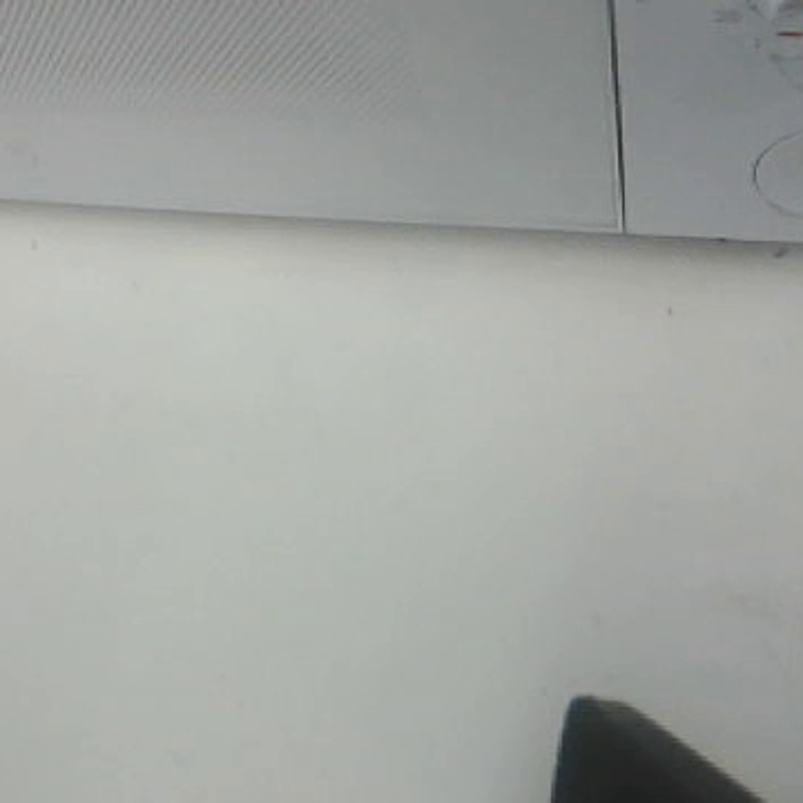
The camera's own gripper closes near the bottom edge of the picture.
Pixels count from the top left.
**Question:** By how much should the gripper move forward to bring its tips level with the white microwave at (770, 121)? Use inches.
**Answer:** ~5.6 in.

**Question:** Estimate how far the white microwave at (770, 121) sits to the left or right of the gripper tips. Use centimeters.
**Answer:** Right: 11.2 cm.

